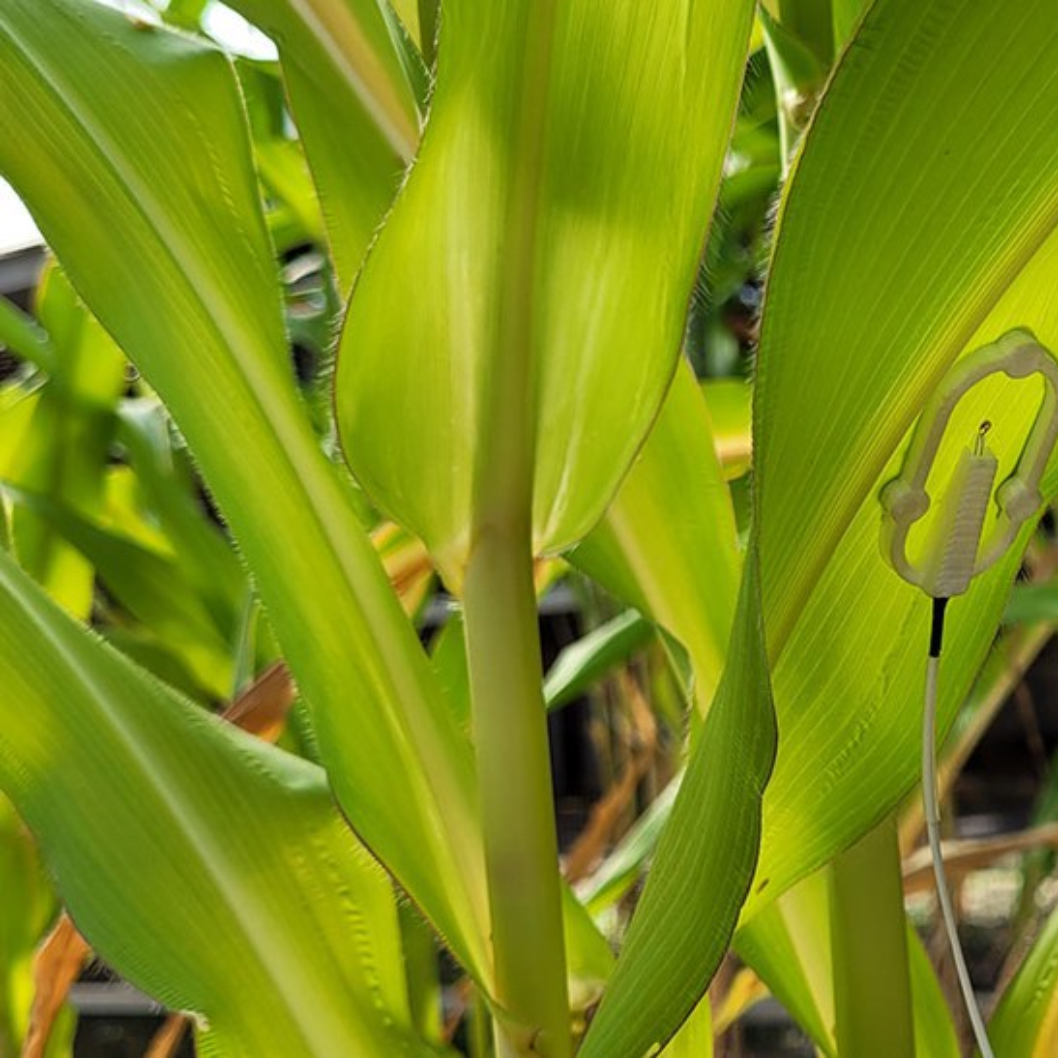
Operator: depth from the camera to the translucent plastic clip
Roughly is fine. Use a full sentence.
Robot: From where the picture was taken, the translucent plastic clip is about 37 centimeters away.
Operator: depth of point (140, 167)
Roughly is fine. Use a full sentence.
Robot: From where the picture was taken, point (140, 167) is about 40 centimeters away.
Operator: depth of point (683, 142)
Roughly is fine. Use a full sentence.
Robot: From where the picture was taken, point (683, 142) is about 36 centimeters away.
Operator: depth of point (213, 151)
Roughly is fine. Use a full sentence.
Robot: From where the picture was taken, point (213, 151) is about 41 centimeters away.
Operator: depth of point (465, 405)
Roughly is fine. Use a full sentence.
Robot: From where the picture was taken, point (465, 405) is about 38 centimeters away.
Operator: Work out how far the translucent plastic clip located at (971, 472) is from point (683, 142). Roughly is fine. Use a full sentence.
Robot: The distance separating the translucent plastic clip located at (971, 472) and point (683, 142) is roughly 7 centimeters.
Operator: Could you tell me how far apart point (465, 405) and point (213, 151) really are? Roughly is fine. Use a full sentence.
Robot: Measured point to point, point (465, 405) and point (213, 151) are 8 centimeters apart.
